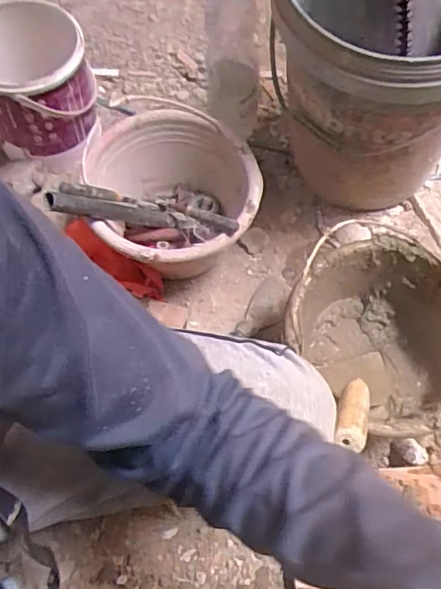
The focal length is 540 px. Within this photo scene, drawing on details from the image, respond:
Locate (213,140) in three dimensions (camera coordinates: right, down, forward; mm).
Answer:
(-10, -231, 841)

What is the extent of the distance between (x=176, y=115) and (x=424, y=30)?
0.371m

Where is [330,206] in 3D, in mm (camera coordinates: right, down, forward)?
(197, -156, 977)

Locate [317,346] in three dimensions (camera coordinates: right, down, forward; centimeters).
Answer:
(13.6, 7.4, 75.1)

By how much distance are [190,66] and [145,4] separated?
0.185 meters

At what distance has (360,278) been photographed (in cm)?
76.0

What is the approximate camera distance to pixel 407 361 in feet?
2.519

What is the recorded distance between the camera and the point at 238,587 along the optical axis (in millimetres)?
649

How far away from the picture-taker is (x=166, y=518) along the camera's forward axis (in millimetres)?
696

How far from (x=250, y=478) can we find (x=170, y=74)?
3.219 feet

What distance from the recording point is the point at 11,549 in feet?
2.210

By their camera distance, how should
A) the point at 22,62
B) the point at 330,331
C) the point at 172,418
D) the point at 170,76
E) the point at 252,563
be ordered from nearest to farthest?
the point at 172,418
the point at 252,563
the point at 330,331
the point at 22,62
the point at 170,76

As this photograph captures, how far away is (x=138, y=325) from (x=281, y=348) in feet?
0.845

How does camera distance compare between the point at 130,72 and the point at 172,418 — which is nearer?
the point at 172,418

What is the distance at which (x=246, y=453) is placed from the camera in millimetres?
299

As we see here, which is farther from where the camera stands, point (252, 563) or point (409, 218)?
point (409, 218)

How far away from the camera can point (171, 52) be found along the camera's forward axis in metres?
1.118

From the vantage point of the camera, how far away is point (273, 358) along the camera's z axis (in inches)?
19.82

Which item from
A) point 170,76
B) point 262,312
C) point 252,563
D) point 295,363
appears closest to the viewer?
point 295,363

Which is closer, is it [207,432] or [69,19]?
[207,432]

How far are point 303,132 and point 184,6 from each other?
518mm

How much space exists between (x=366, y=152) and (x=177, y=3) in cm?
63.5

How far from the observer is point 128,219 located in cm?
81.9
